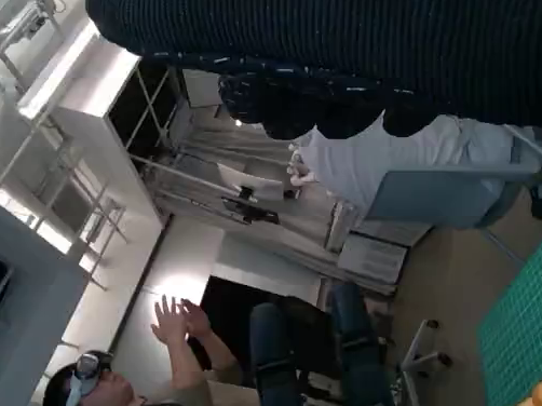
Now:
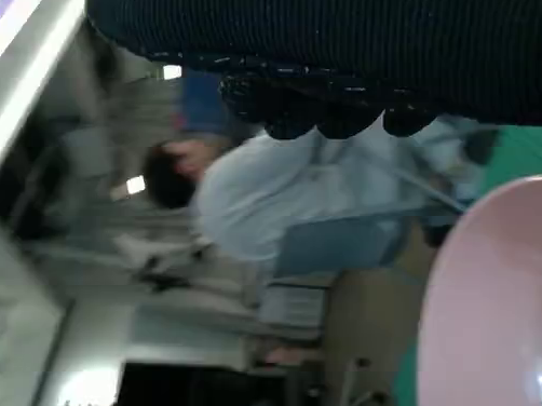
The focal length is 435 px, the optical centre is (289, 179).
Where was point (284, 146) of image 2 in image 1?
hidden
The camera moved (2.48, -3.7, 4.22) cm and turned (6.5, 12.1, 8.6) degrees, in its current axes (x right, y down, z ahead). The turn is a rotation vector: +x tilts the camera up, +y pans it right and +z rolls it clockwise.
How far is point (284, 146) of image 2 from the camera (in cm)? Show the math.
Same point in image 1: hidden, so can't triangulate
Depth by eye ≈ 124.2 cm
